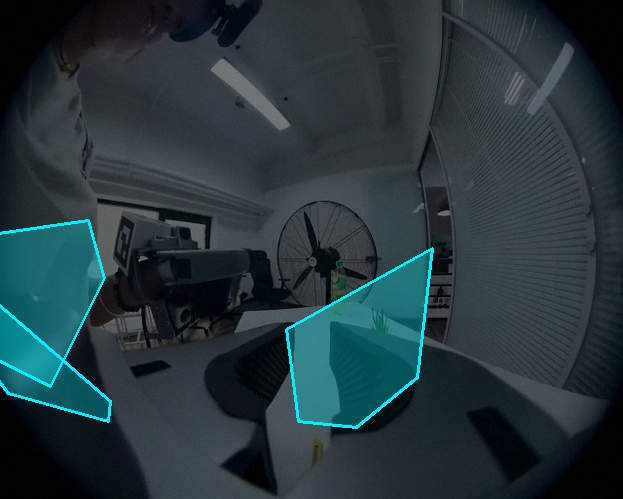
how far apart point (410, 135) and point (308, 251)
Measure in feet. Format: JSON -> {"value_ft": 8.0}
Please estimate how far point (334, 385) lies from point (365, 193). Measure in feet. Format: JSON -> {"value_ft": 7.9}
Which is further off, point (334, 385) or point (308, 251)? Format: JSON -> {"value": "point (308, 251)"}
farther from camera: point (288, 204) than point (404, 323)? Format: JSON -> {"value": true}
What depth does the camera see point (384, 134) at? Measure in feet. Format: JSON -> {"value_ft": 6.9}
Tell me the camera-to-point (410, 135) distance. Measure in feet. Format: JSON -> {"value_ft": 5.5}
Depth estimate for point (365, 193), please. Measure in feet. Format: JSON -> {"value_ft": 7.2}
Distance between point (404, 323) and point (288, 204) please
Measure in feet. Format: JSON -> {"value_ft": 9.6}
